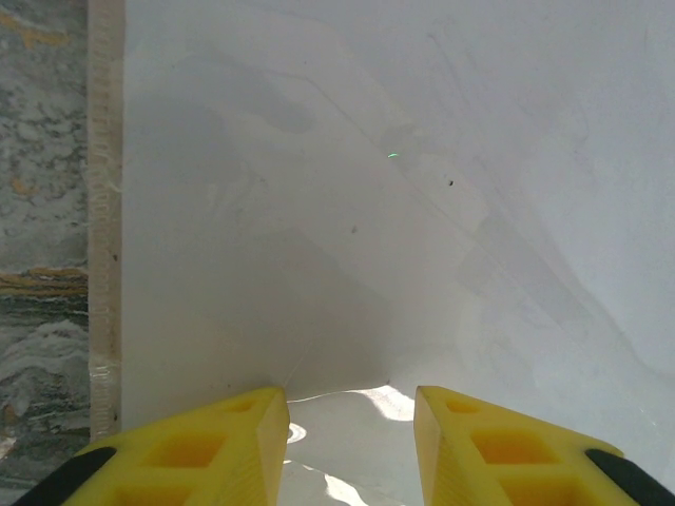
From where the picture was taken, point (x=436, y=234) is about 97 millimeters away.
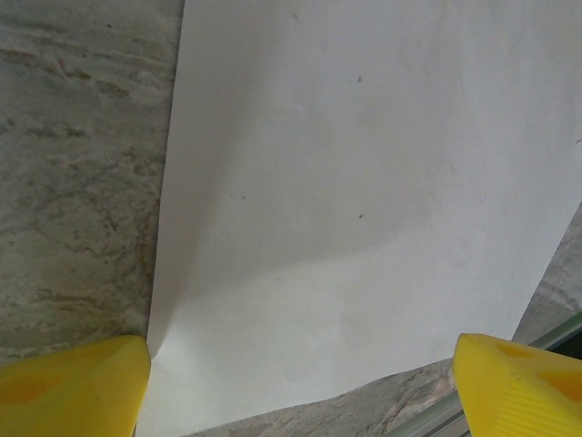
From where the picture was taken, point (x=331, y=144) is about 98 millimeters away.
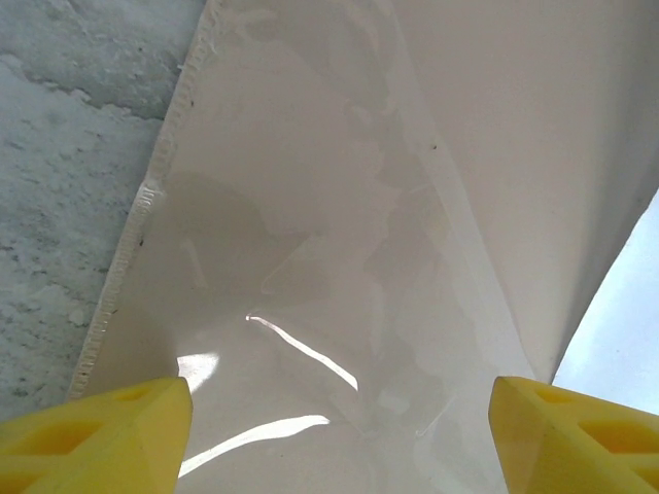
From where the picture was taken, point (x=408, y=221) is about 125 millimeters away.
